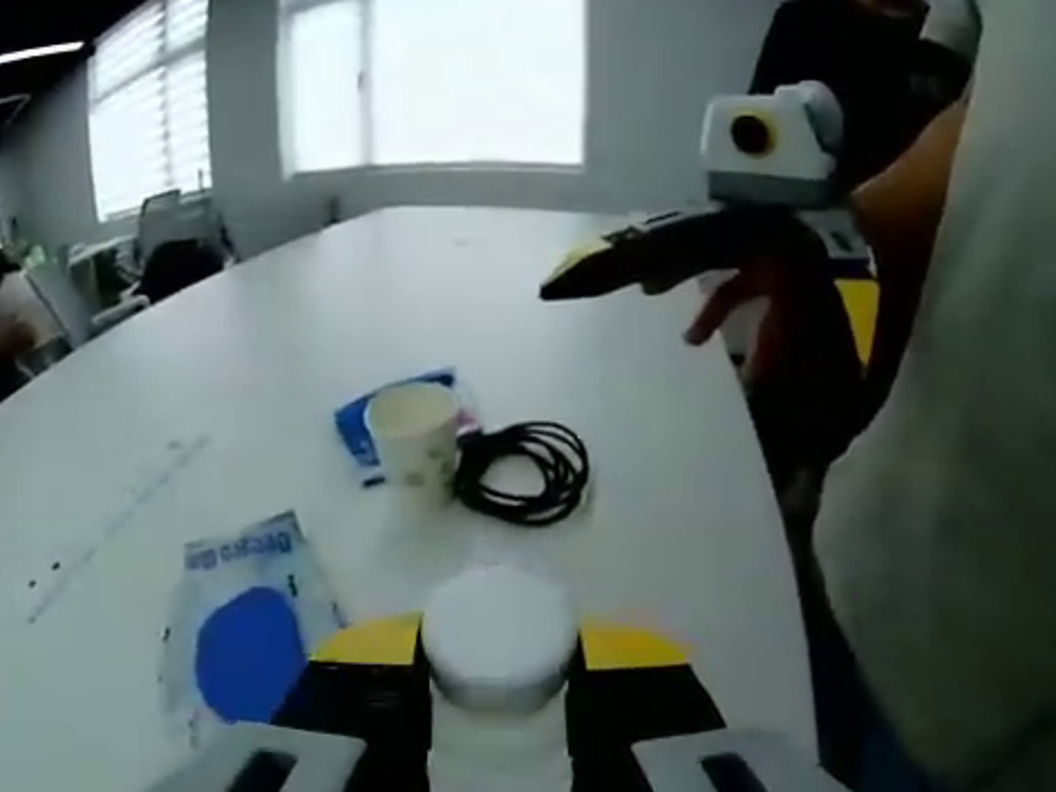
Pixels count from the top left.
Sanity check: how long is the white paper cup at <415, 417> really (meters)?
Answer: 0.087 meters
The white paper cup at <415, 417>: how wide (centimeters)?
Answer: 6.1 centimeters
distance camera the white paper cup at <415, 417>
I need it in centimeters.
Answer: 35.8 centimeters
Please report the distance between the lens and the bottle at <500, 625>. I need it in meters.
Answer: 0.084 meters
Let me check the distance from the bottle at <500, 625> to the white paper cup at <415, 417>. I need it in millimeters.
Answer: 287 millimeters
